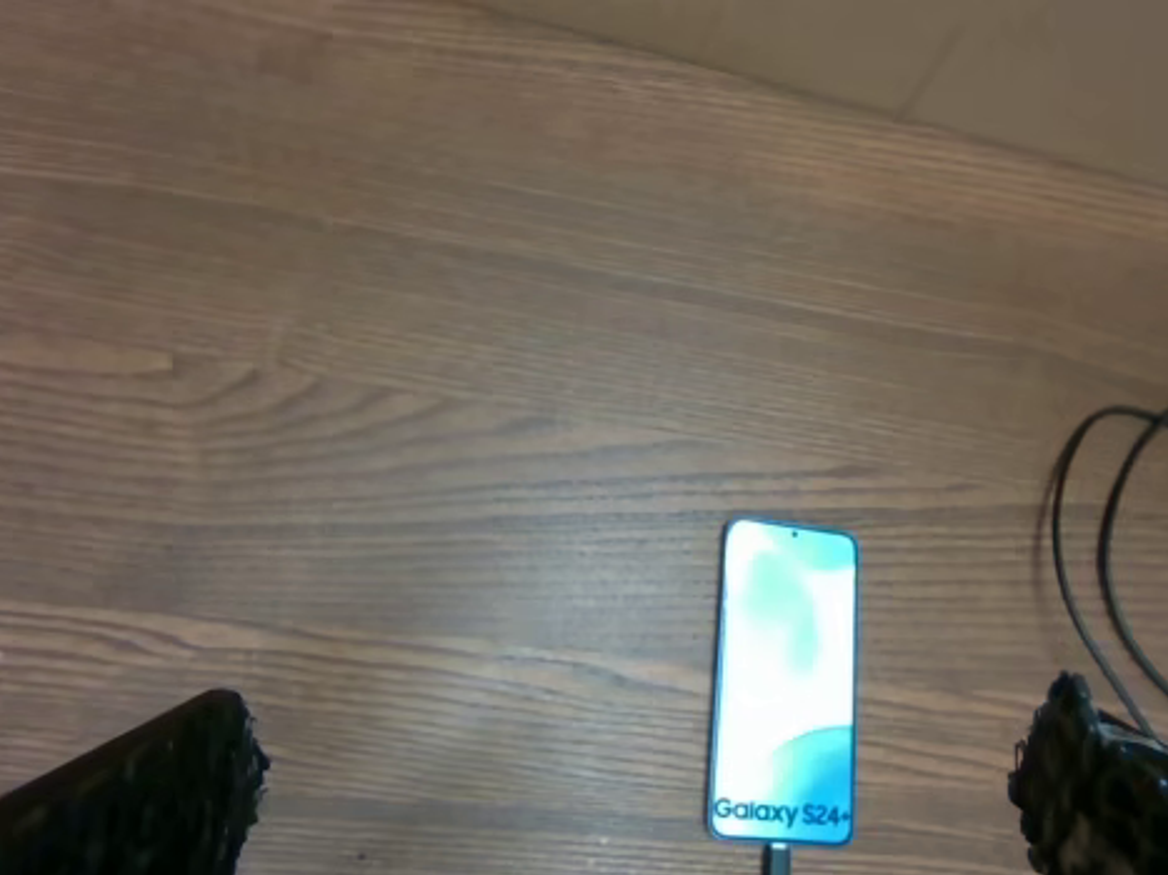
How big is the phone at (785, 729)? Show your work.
Actual span: about 15.9 cm
Opposite edges: (779, 842), (796, 525)
Span in pixels = sqrt((796 - 779)^2 + (842 - 525)^2) = 317 px
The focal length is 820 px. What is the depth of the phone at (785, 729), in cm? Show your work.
Distance from the camera = focal length * actual span / span in pixels = 820 * 15.9 / 317 = 41.1 cm
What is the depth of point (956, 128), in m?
0.57
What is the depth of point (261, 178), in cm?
43.3
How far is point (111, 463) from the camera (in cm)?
37.5
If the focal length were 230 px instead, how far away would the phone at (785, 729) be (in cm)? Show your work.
Distance from the camera = focal length * actual span / span in pixels = 230 * 15.9 / 317 = 11.5 cm
